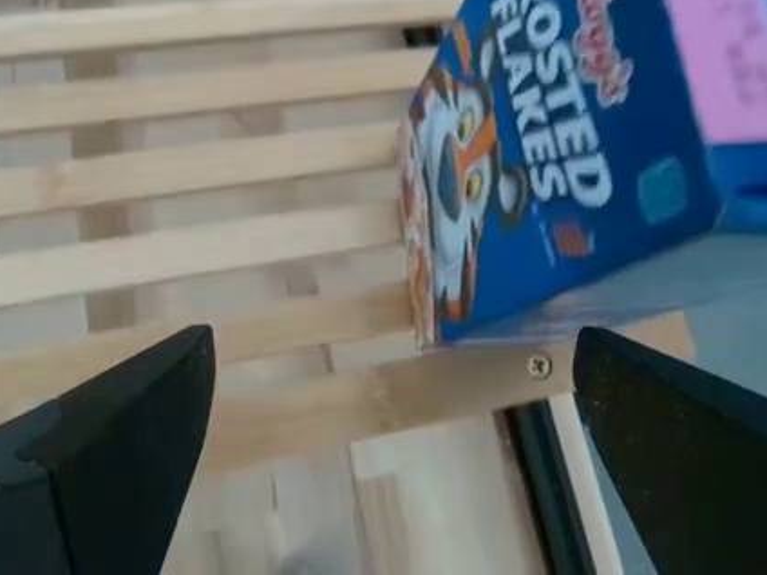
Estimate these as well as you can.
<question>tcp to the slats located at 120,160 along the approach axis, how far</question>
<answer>0.084 meters</answer>
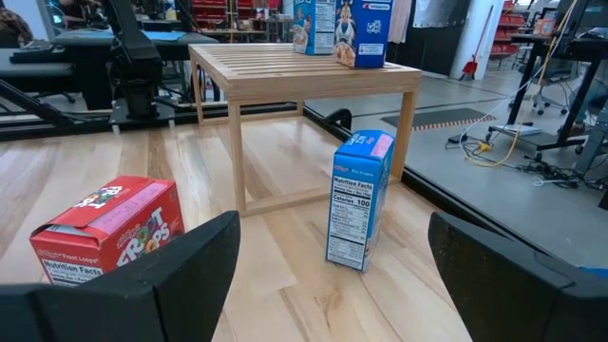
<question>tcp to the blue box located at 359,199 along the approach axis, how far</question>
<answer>0.151 meters</answer>
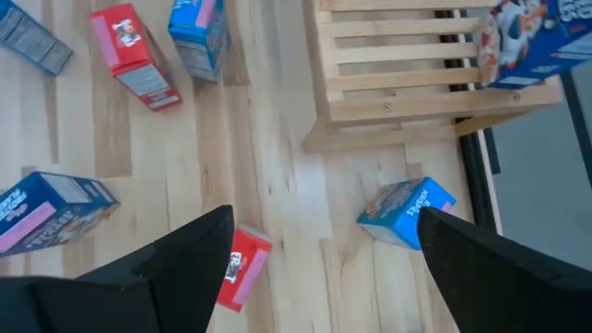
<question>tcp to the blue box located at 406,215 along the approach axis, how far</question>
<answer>0.198 meters</answer>
